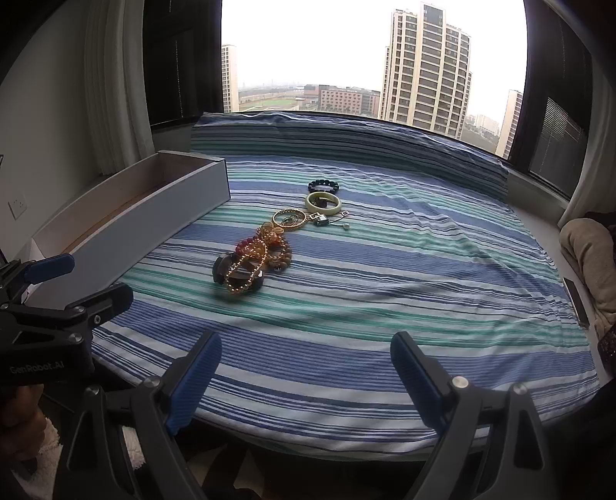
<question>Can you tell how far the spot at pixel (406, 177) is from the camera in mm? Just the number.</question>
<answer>634</answer>
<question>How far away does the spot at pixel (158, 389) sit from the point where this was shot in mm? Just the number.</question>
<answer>64</answer>
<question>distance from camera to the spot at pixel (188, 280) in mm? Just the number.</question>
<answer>328</answer>
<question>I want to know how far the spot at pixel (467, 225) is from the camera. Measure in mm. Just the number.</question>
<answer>474</answer>
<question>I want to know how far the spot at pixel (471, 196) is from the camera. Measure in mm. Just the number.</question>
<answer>601</answer>
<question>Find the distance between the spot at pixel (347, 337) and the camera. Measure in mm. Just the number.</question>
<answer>275</answer>
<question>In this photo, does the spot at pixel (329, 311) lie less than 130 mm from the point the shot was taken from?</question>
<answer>No.</answer>
